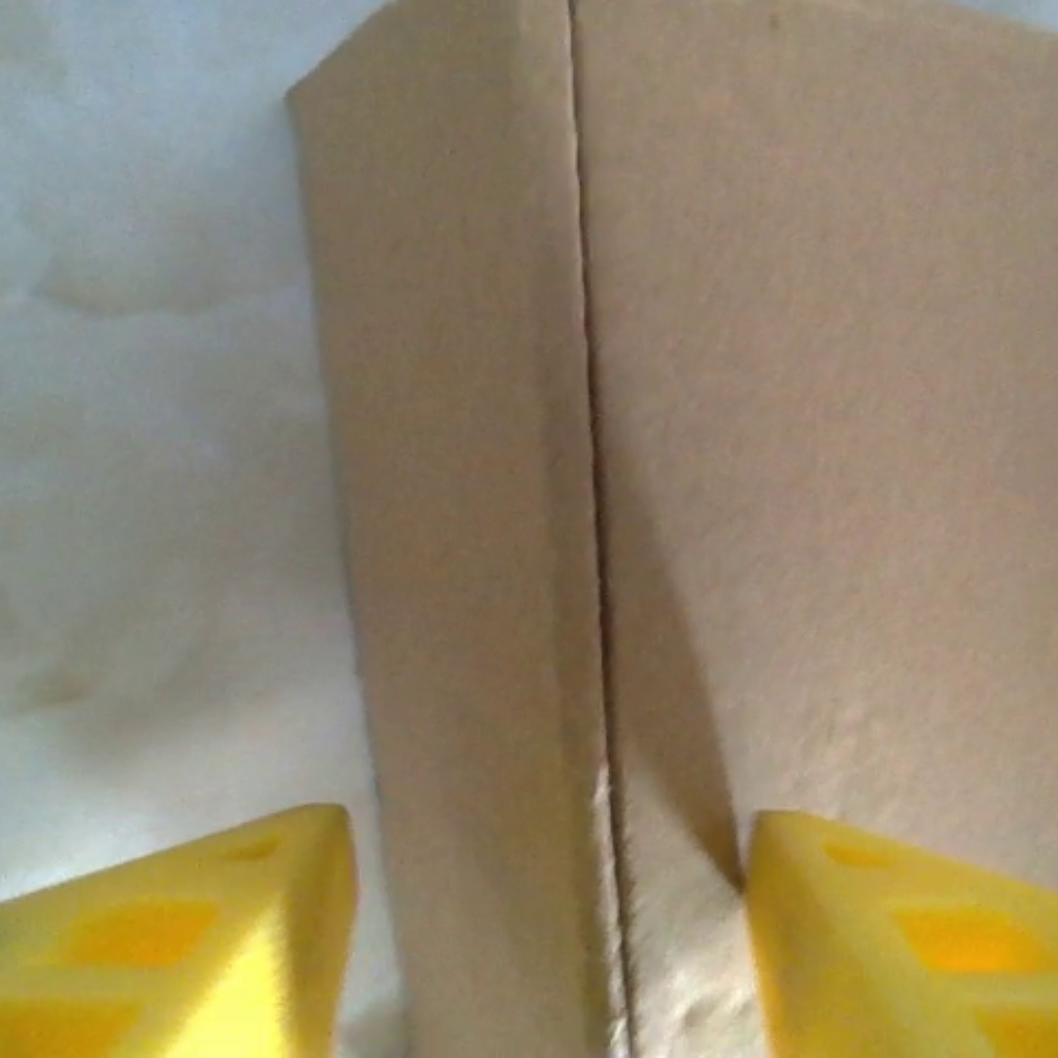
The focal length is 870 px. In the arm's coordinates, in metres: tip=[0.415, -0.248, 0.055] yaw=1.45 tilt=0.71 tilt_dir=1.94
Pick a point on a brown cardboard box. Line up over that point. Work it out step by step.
Brown cardboard box: at (785, 347)
Where the gripper would land: (550, 852)
Gap right in the picture ≈ 0.021 m
Gap up in the picture ≈ 0.054 m
Picture right, in the arm's axes = (cos(yaw), sin(yaw)) = (cos(1.45), sin(1.45)) = (0.121, 0.993)
Picture up, in the arm's axes = (-sin(yaw), cos(yaw)) = (-0.993, 0.121)
Move = gap right × picture right + gap up × picture up = 0.021 × (0.121, 0.993) + 0.054 × (-0.993, 0.121) = (-0.051, 0.027) m
Goal = tip + move = (0.415, -0.248) + (-0.051, 0.027) = (0.364, -0.221) m
Distance to move = √((-0.051)² + 0.027²) = 0.058 m
Lined up already (within 0.02 m)? 0.058 ≥ 0.02, so no
